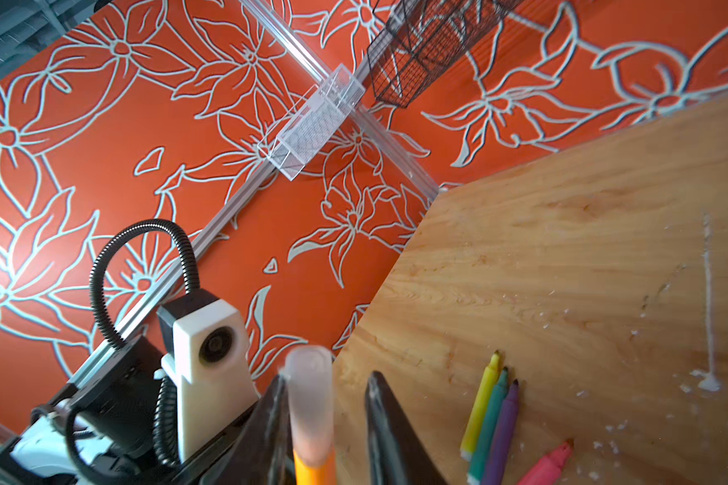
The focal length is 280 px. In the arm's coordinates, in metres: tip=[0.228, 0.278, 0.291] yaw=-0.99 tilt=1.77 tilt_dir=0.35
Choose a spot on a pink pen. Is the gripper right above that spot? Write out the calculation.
Pink pen: pixel (546, 461)
Spot straight below the gripper: (325, 386)
Gap right in the picture ≈ 0.004 m
Gap up in the picture ≈ 0.126 m (measured in the arm's xy plane; from this camera angle, the point appears below the landing spot)
Picture right, in the arm's axes = (cos(yaw), sin(yaw)) = (cos(-0.99), sin(-0.99)) = (0.549, -0.836)
Picture up, in the arm's axes = (-sin(yaw), cos(yaw)) = (0.836, 0.549)
Move = gap right * picture right + gap up * picture up = 0.004 * (0.549, -0.836) + 0.126 * (0.836, 0.549) = (0.108, 0.066) m
Goal = tip + move = (0.228, 0.278) + (0.108, 0.066) = (0.336, 0.344) m
Distance to move = sqrt(0.108^2 + 0.066^2) = 0.127 m
Lined up (within 0.02 m)? 0.127 >= 0.02, so no
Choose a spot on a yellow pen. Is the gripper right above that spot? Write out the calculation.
Yellow pen: pixel (479, 406)
Spot straight below the gripper: (325, 386)
Gap right in the picture ≈ -0.017 m (measured in the arm's xy plane; from this camera angle, the point appears right of the landing spot)
Gap up in the picture ≈ 0.202 m (measured in the arm's xy plane; from this camera angle, the point appears below the landing spot)
Picture right, in the arm's axes = (cos(yaw), sin(yaw)) = (cos(-0.99), sin(-0.99)) = (0.549, -0.836)
Picture up, in the arm's axes = (-sin(yaw), cos(yaw)) = (0.836, 0.549)
Move = gap right * picture right + gap up * picture up = -0.017 * (0.549, -0.836) + 0.202 * (0.836, 0.549) = (0.160, 0.125) m
Goal = tip + move = (0.228, 0.278) + (0.160, 0.125) = (0.388, 0.403) m
Distance to move = sqrt(0.160^2 + 0.125^2) = 0.203 m
Lined up (within 0.02 m)? 0.203 >= 0.02, so no
